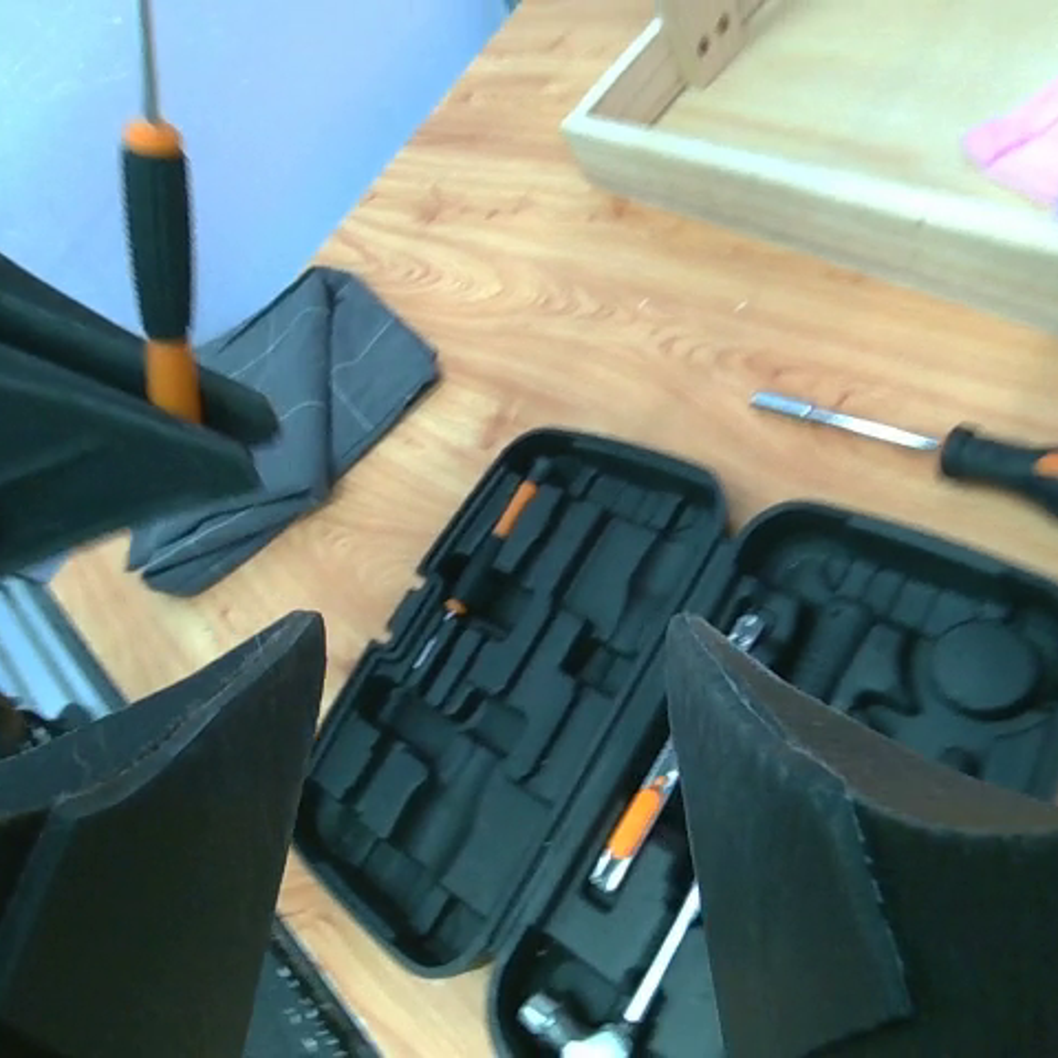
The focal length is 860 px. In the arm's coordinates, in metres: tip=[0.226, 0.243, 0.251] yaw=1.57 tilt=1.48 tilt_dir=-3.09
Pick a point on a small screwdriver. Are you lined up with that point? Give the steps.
Small screwdriver: pixel (155, 164)
Where the gripper would land, going straight down: (801, 894)
Gap right in the picture ≈ -0.043 m
Gap up in the picture ≈ 0.084 m
Picture right, in the arm's axes = (cos(yaw), sin(yaw)) = (cos(1.57), sin(1.57)) = (0.001, 1.000)
Picture up, in the arm's axes = (-sin(yaw), cos(yaw)) = (-1.000, 0.001)
Move = gap right × picture right + gap up × picture up = -0.043 × (0.001, 1.000) + 0.084 × (-1.000, 0.001) = (-0.084, -0.043) m
Target = tip + move = (0.226, 0.243) + (-0.084, -0.043) = (0.142, 0.200) m
Length of the move = √((-0.084)² + (-0.043)²) = 0.094 m
Lined up (within 0.02 m)? 0.094 ≥ 0.02, so no
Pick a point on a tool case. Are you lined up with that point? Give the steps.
Tool case: pixel (474, 772)
Where the gripper would land, going straight down: (801, 894)
Gap right in the picture ≈ -0.137 m
Gap up in the picture ≈ 0.063 m
Picture right, in the arm's axes = (cos(yaw), sin(yaw)) = (cos(1.57), sin(1.57)) = (0.001, 1.000)
Picture up, in the arm's axes = (-sin(yaw), cos(yaw)) = (-1.000, 0.001)
Move = gap right × picture right + gap up × picture up = -0.137 × (0.001, 1.000) + 0.063 × (-1.000, 0.001) = (-0.063, -0.137) m
Target = tip + move = (0.226, 0.243) + (-0.063, -0.137) = (0.163, 0.106) m
Length of the move = √((-0.063)² + (-0.137)²) = 0.151 m
Lined up (within 0.02 m)? 0.151 ≥ 0.02, so no
